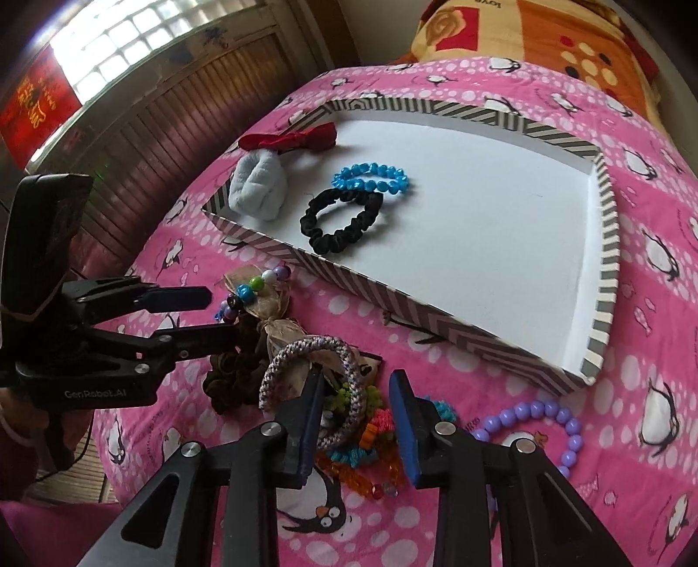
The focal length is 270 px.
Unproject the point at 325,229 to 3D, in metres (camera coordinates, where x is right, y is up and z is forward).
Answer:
(-0.021, 0.064, 0.208)

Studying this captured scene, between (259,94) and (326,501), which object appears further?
(259,94)

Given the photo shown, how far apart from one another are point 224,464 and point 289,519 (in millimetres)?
96

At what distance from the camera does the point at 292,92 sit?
535mm

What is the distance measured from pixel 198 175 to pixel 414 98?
49.2cm

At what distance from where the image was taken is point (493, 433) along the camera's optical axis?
0.377 feet

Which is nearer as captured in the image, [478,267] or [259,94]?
[478,267]

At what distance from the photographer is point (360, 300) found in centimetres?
17.3

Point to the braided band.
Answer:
(355, 379)

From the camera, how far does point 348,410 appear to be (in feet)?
0.418

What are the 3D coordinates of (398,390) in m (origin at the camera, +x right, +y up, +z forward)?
(0.018, -0.031, 0.101)

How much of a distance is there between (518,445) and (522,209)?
17.6 cm

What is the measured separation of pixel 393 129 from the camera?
0.258 metres

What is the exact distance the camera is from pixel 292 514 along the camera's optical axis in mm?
121

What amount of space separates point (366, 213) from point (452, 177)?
0.289 feet

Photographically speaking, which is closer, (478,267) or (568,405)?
(568,405)

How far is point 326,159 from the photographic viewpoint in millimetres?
260

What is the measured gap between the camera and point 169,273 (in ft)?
0.850
